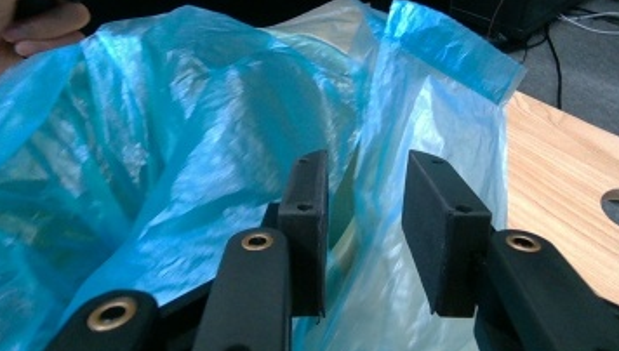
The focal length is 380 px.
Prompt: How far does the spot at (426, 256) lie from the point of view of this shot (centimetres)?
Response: It's about 8.5 centimetres away.

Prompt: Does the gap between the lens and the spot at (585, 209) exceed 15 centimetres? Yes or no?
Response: yes

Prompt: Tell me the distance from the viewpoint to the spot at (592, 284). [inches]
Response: It's roughly 11.2 inches from the lens.

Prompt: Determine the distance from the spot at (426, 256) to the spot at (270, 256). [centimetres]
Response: Looks like 3.9 centimetres.

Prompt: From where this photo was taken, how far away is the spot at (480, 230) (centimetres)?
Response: Its depth is about 7.2 centimetres.

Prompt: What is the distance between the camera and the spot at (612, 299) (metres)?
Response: The camera is 0.275 metres from the spot at (612, 299).

